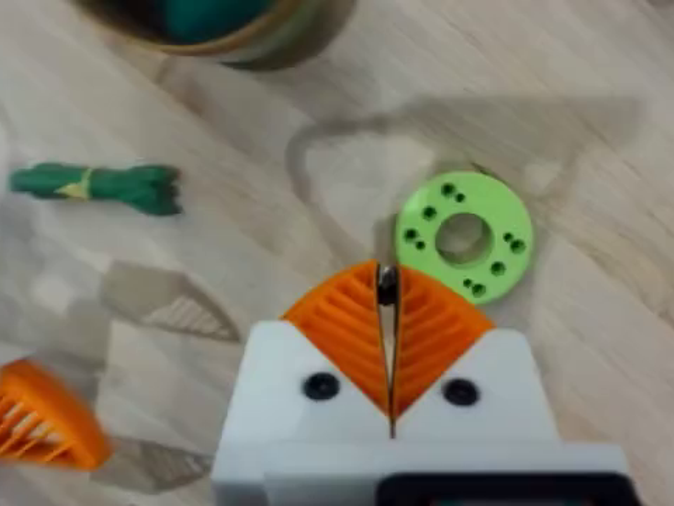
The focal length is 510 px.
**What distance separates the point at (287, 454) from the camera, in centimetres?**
11.0 cm

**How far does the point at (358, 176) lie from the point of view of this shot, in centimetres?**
34.8 cm

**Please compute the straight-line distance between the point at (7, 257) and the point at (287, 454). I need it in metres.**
0.368 m

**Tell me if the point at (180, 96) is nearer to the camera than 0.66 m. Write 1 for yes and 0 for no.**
1

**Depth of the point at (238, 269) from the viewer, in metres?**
0.375 m

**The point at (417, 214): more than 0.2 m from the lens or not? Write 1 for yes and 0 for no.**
1

